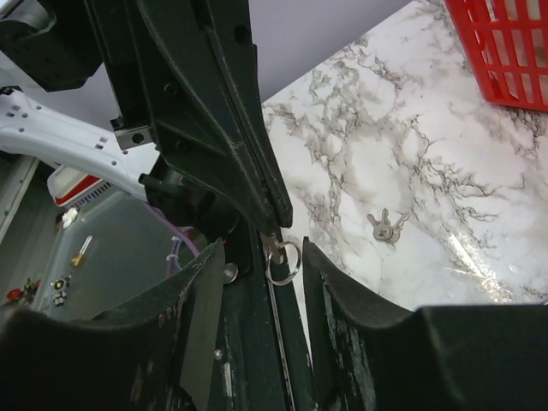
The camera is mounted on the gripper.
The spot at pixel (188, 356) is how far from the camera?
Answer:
8.8 centimetres
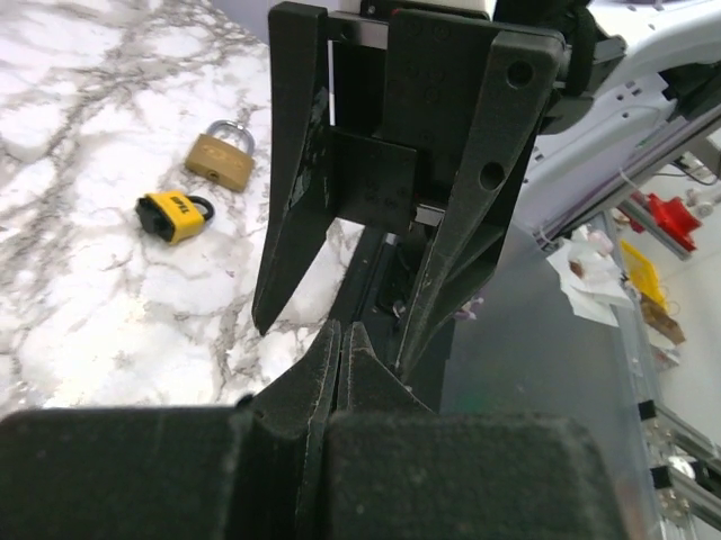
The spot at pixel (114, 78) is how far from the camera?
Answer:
48.5 centimetres
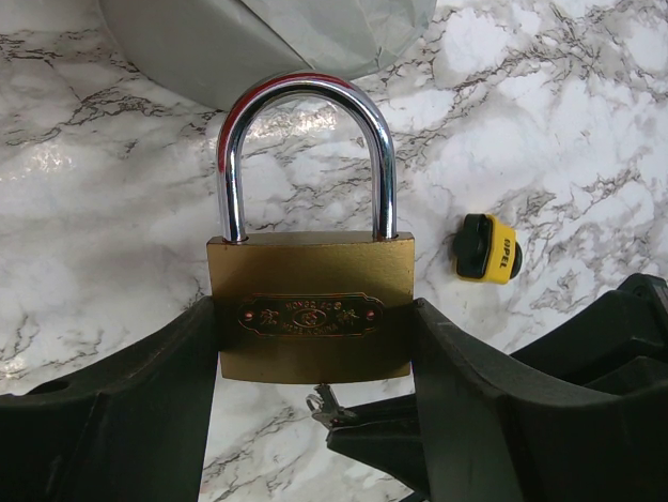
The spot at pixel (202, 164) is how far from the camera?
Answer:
22.1 centimetres
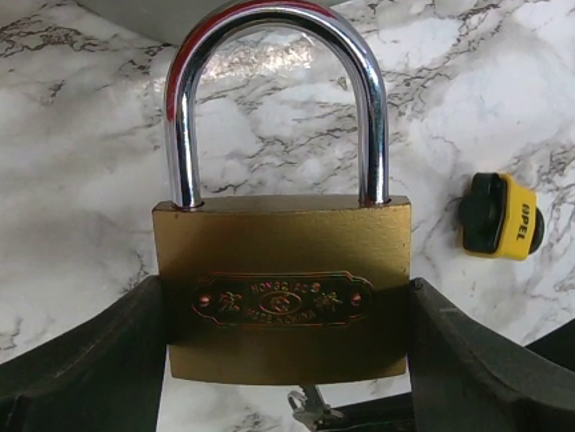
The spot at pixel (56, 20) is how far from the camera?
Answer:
20.5 centimetres
